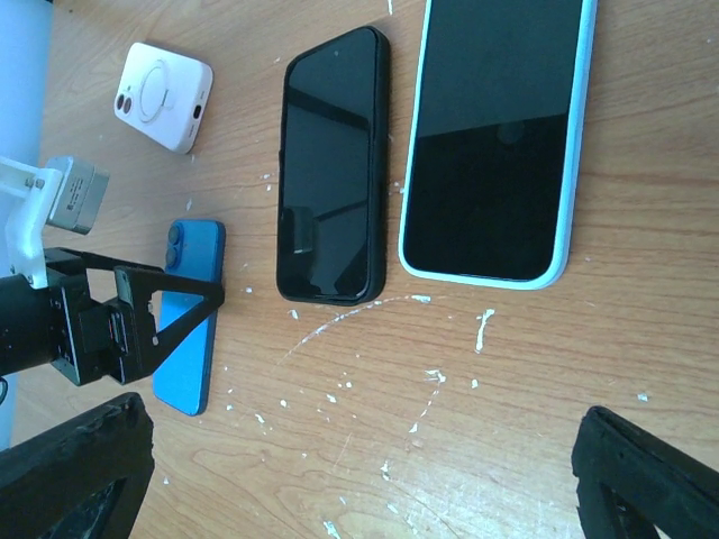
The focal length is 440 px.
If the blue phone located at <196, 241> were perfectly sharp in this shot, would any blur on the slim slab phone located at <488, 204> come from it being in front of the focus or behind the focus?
in front of the focus

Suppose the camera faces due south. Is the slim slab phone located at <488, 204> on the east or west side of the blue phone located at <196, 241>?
west

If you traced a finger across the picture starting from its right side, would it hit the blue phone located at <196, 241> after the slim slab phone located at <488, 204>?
yes

